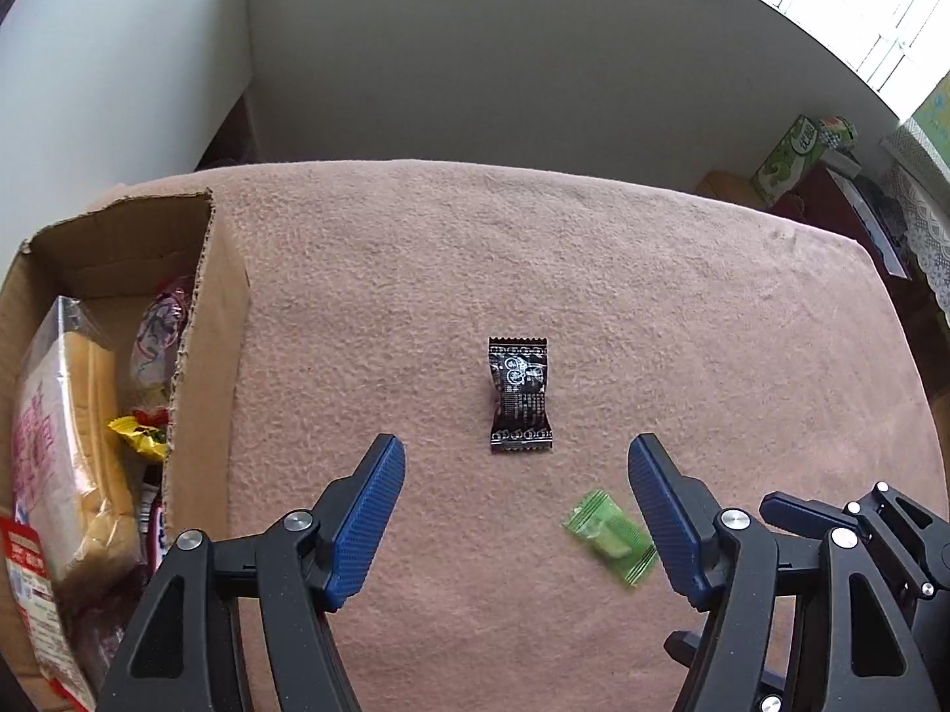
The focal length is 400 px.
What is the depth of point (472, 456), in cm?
16.9
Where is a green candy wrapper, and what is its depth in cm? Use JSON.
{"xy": [608, 535], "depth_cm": 16.0}
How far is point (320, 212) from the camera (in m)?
0.208
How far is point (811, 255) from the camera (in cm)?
32.6
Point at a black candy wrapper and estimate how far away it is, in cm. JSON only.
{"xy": [519, 394], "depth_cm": 17.8}
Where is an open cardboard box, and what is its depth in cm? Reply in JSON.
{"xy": [197, 319], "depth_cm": 10.7}
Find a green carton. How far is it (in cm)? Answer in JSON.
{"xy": [790, 158], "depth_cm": 72.6}
